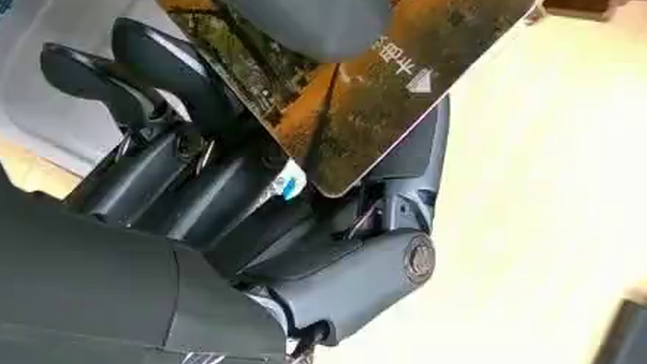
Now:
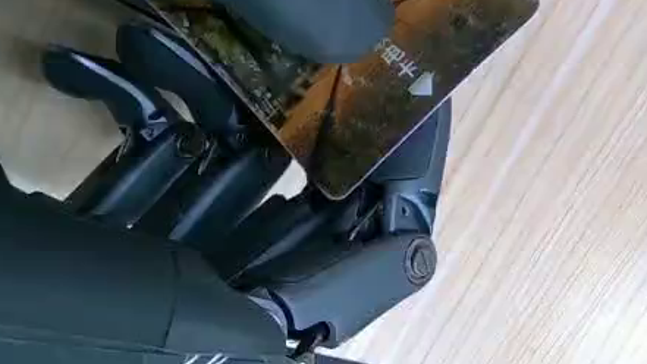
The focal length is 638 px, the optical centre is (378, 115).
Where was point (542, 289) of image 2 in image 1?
out of view
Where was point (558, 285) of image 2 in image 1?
out of view
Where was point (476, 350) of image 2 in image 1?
out of view
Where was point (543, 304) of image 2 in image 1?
out of view
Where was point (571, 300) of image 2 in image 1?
out of view
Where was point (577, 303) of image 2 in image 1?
out of view
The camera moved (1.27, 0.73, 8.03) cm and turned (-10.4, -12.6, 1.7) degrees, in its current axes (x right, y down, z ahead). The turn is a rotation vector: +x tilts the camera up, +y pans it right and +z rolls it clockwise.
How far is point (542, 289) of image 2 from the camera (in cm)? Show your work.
Match in image 1: out of view, so can't triangulate
Estimated depth ≈ 25.5 cm
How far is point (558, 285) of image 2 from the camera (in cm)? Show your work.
Match in image 1: out of view, so can't triangulate
Estimated depth ≈ 25.7 cm
